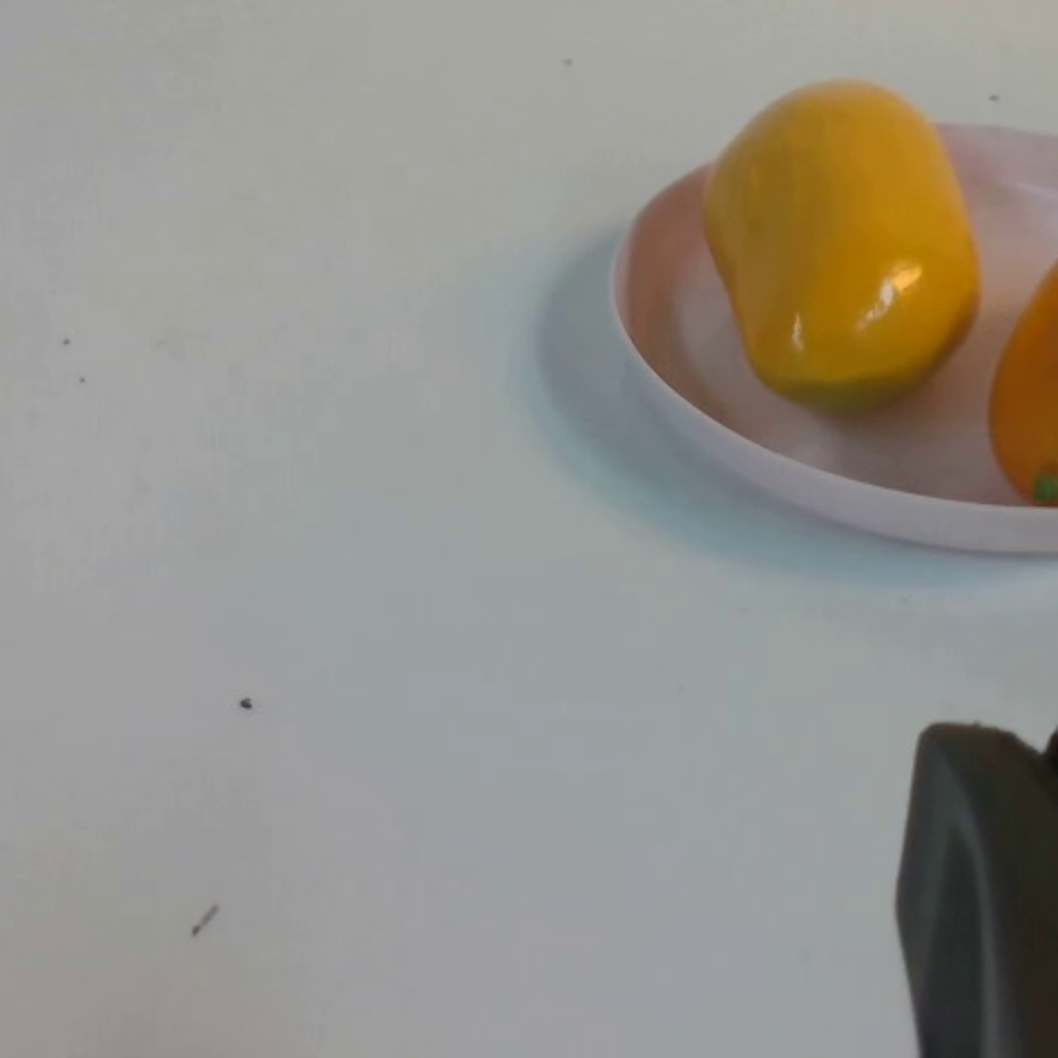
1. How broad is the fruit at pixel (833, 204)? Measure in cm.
5.6 cm wide.
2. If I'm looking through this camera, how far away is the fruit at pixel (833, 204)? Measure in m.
I'd say 0.306 m.
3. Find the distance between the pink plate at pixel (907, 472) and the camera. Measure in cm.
I'd say 32.2 cm.
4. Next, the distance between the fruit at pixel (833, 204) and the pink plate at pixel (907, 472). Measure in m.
Around 0.065 m, point to point.
